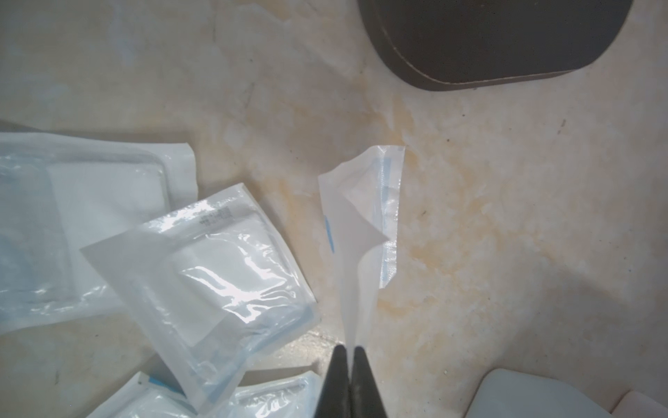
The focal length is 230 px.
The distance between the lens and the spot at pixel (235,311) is 16 cm.
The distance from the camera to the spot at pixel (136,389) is 15 cm.
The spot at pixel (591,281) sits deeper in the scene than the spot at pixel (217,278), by 11 cm.
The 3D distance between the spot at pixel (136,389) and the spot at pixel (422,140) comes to 25 cm.
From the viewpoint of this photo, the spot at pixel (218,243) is 15 cm away.
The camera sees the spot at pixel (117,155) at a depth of 13 cm.
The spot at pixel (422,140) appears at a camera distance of 17 cm.
